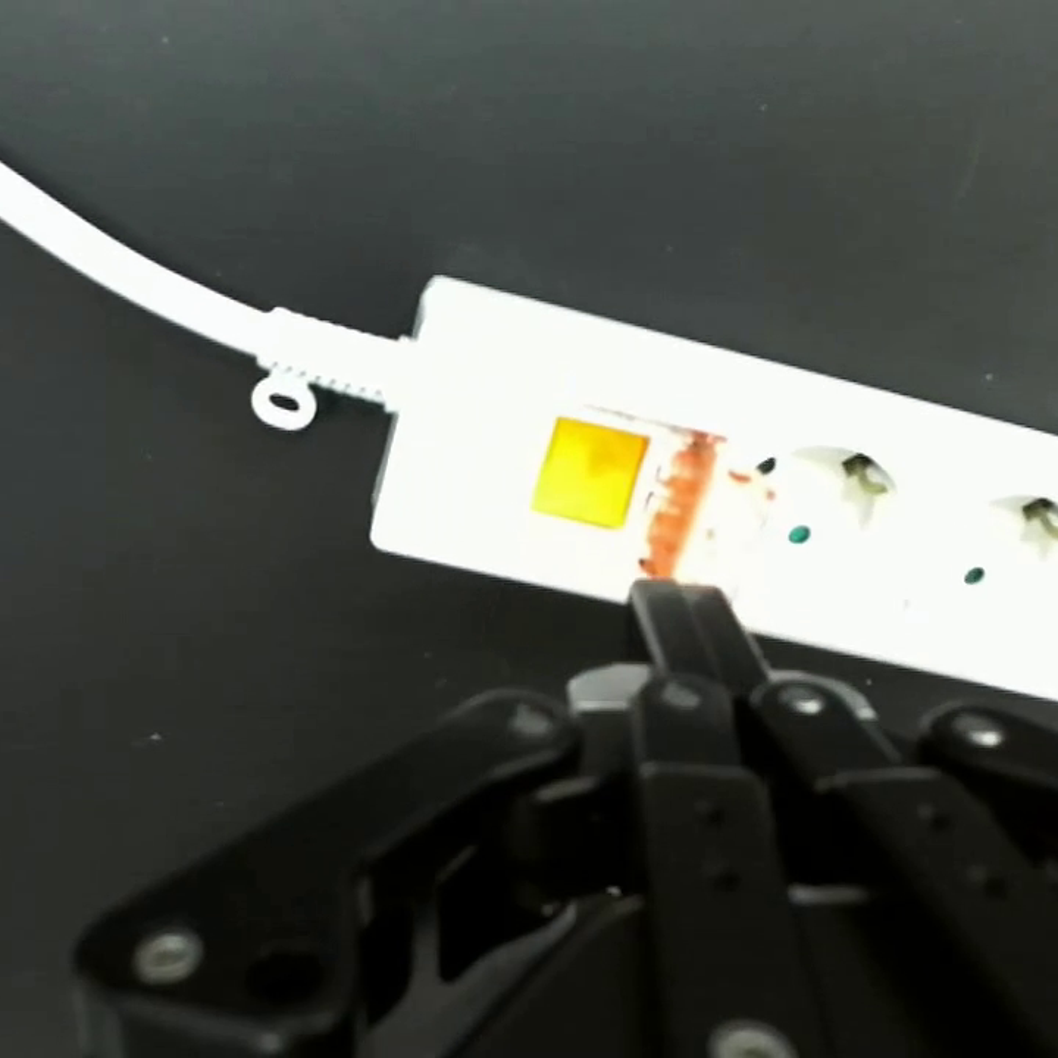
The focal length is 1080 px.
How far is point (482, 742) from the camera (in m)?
0.117
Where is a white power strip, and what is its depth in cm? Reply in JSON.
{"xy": [988, 553], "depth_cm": 23.2}
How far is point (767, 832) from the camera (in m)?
0.096
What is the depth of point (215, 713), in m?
0.280
